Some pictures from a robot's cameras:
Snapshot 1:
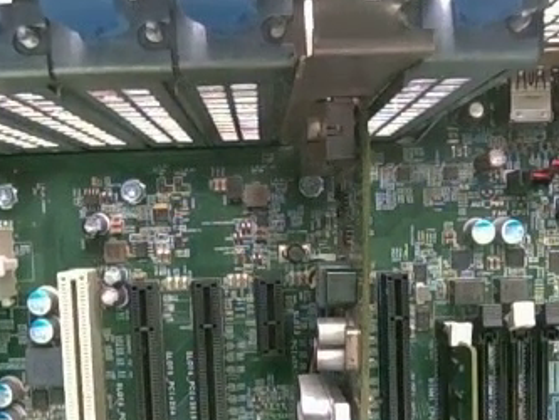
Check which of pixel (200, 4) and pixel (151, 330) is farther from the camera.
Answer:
Pixel (151, 330)
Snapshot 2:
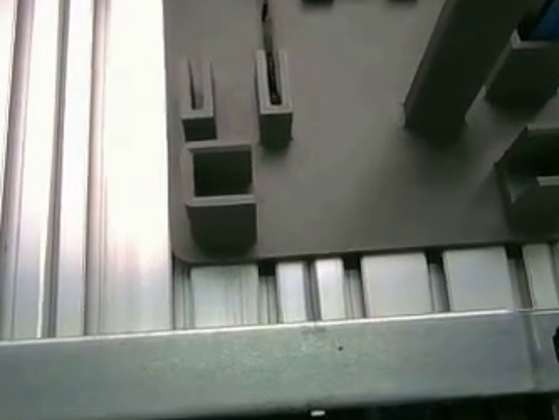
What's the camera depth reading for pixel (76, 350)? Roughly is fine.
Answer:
Approximately 12 cm
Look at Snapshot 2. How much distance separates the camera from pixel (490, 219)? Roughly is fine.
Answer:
Approximately 32 cm
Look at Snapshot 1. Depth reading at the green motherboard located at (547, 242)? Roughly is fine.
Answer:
Approximately 22 cm
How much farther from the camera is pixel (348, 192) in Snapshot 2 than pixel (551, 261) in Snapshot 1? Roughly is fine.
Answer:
10 cm
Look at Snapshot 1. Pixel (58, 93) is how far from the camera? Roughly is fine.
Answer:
Approximately 13 cm
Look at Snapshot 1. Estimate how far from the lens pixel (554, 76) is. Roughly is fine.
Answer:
Approximately 21 cm
